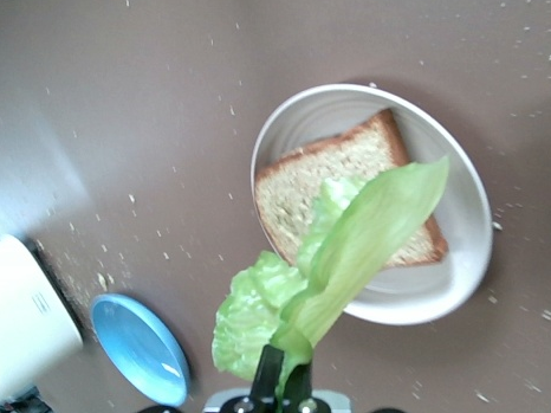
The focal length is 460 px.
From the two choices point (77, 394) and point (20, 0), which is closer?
point (20, 0)

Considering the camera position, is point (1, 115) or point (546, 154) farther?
point (1, 115)

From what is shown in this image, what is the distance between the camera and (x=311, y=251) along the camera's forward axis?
17.0 centimetres

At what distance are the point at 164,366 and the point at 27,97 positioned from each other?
1.369 ft

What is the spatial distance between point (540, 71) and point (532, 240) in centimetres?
11.3

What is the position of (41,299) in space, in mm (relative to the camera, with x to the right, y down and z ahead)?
(-387, 156, 798)

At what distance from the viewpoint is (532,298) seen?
1.024 feet

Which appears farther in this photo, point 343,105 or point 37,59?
point 37,59

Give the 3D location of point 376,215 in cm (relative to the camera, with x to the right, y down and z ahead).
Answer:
(3.7, 0.3, 16.3)

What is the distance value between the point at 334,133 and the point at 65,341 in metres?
0.70

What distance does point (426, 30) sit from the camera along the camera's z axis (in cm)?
27.8

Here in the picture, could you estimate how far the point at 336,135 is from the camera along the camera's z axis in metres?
0.34

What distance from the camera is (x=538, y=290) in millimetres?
307

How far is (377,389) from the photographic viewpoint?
1.503ft

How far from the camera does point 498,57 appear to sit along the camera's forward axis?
0.26m

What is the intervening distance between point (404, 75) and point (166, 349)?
20.84 inches

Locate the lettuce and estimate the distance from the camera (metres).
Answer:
[341, 264], 0.166 metres

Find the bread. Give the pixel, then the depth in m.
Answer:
(295,187), 0.360 m

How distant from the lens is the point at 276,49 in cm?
35.1
